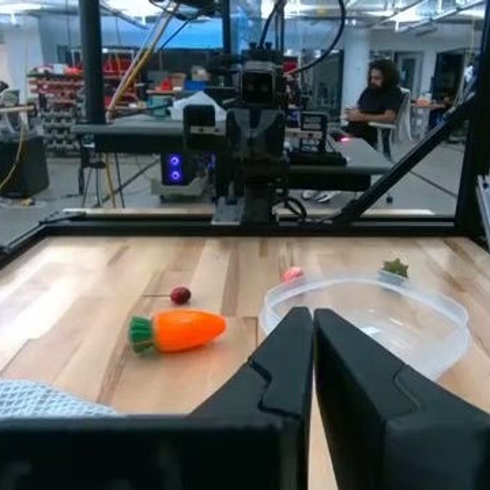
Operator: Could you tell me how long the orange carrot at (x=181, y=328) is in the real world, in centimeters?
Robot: 9.2
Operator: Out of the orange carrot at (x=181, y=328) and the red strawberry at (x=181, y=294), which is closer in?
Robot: orange carrot
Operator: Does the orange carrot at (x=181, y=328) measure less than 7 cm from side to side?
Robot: Yes
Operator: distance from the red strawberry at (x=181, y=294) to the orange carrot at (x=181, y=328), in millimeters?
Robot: 112
